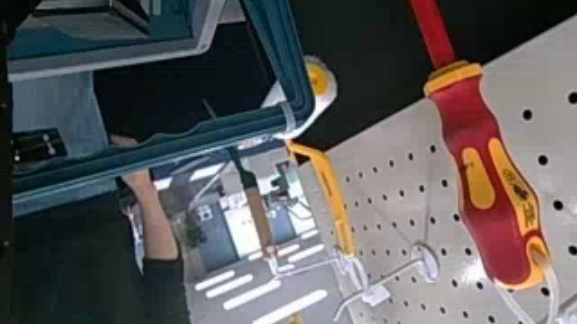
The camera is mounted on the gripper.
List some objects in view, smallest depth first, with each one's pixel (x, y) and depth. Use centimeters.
- yellow handled tool: [321, 164]; 32.2 cm
- metal pegboard hook: [424, 260]; 36.0 cm

